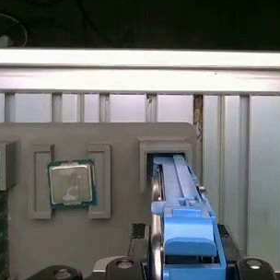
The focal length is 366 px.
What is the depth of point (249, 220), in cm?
31.5
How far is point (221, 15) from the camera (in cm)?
115.4
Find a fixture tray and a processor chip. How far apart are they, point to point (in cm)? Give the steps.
Fixture tray: at (123, 138), depth ≈ 30.2 cm
Processor chip: at (71, 185), depth ≈ 28.8 cm
Gap in the image plane ≈ 5.3 cm
Depth gap = 30.2 - 28.8 = 1.4 cm
Straight-line distance = sqrt(gap in the image plane^2 + depth gap^2) = sqrt(5.3^2 + 1.4^2) = 5.5 cm
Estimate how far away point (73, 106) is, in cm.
30.9
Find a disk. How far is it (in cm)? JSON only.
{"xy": [186, 235], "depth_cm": 12.4}
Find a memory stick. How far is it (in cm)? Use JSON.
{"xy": [0, 217], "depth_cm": 28.4}
